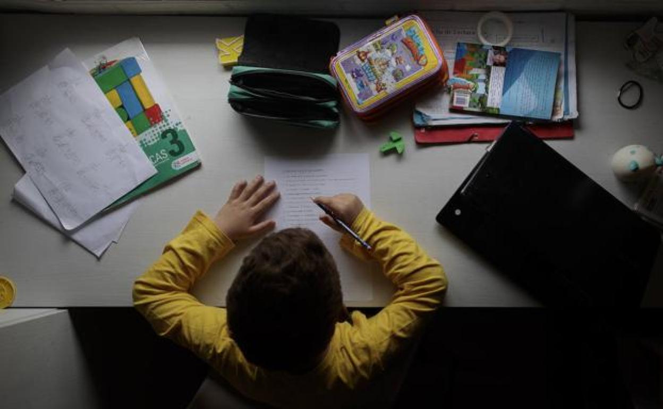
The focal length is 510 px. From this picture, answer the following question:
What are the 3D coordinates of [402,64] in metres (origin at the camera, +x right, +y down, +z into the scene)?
(0.13, -0.26, 0.95)

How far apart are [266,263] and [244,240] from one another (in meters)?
0.26

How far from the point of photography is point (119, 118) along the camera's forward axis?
3.28ft

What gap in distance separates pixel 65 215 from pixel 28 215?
8 centimetres

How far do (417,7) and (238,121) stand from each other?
421 mm

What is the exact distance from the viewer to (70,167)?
0.99 metres

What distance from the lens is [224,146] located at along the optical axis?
3.26ft

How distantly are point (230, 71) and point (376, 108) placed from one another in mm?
306

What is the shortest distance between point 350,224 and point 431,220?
16 centimetres

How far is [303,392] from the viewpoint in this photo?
2.68 ft

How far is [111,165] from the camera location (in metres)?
0.99

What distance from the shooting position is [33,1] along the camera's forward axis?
1018 mm

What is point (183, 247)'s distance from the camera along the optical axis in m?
0.91

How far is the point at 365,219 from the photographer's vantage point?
3.00ft

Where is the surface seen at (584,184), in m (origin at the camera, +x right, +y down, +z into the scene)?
(0.46, -0.04, 0.92)

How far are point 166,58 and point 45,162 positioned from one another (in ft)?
1.02

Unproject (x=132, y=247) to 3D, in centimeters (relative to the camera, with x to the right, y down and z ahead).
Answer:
(-38, 8, 97)

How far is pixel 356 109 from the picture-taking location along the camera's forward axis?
0.95 metres
